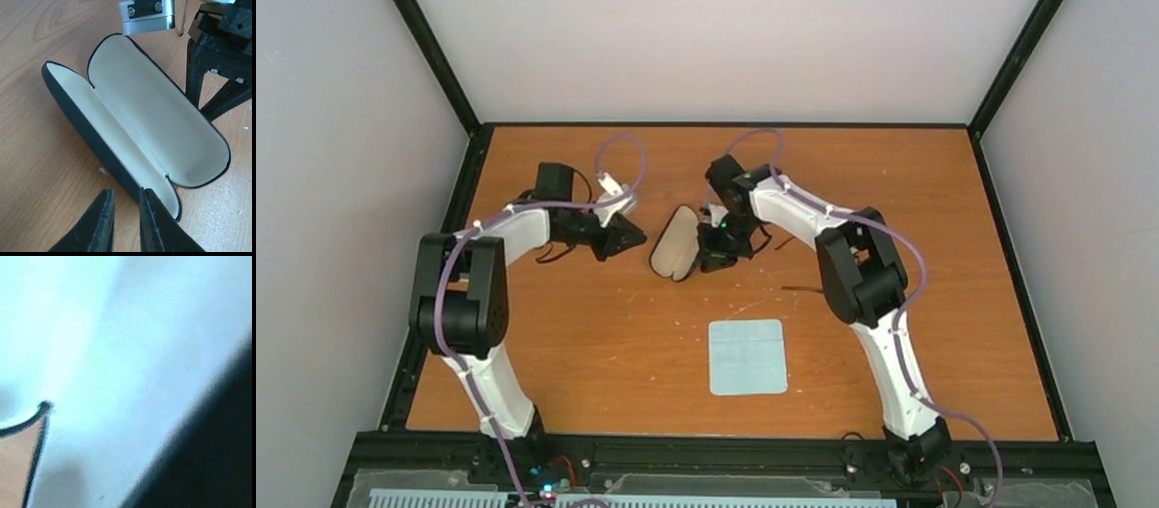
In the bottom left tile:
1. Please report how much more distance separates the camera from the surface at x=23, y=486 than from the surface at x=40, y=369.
Roughly 53 millimeters
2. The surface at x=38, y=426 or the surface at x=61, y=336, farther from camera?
The surface at x=38, y=426
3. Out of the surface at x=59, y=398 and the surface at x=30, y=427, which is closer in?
The surface at x=59, y=398
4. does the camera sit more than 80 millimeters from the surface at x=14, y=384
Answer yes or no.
Yes
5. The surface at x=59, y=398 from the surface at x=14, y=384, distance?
Roughly 14 millimeters
